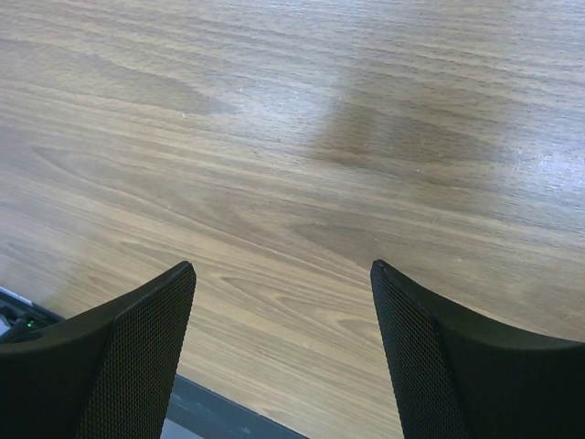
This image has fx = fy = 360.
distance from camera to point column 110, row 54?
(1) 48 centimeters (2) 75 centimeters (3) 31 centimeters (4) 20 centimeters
4
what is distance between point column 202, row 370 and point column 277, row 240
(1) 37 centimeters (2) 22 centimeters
2
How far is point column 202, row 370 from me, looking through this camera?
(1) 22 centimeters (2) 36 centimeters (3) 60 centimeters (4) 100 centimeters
2
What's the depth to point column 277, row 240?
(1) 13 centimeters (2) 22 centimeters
2
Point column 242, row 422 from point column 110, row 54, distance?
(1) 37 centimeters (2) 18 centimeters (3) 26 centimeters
1
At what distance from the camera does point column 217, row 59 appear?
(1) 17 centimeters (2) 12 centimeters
1
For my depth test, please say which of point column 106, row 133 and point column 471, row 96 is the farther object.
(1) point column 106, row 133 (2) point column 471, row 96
1
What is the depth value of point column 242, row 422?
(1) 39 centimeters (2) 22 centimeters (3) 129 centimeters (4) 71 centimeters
1
